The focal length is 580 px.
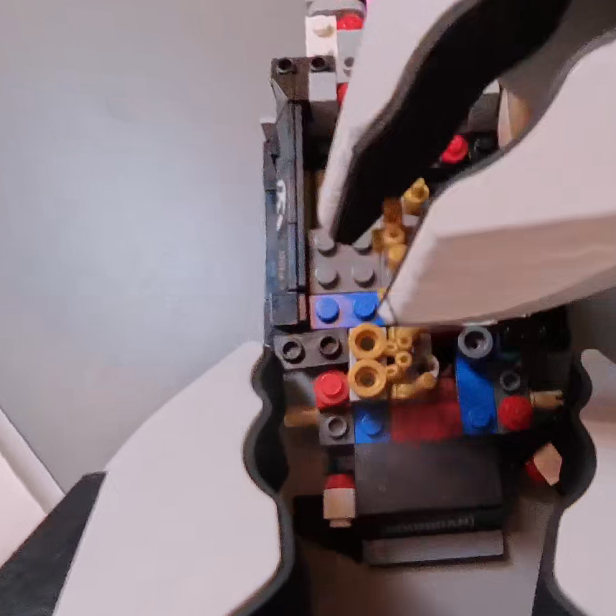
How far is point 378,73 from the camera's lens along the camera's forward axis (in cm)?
8.4

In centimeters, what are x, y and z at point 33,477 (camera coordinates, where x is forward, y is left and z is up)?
(14.9, 6.3, -4.2)

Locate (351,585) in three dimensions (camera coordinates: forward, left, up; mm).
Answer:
(126, -10, -64)

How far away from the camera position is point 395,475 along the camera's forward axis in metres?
0.12

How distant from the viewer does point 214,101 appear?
0.19 meters

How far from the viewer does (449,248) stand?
7.5cm

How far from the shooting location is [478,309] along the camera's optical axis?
7.9cm

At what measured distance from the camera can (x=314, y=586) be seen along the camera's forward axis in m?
0.13

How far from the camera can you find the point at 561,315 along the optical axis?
13.1 centimetres

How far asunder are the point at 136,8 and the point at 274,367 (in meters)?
0.14

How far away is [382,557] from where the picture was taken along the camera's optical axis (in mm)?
125

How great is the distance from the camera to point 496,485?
0.385ft

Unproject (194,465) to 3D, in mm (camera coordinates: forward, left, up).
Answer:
(92, 17, -25)
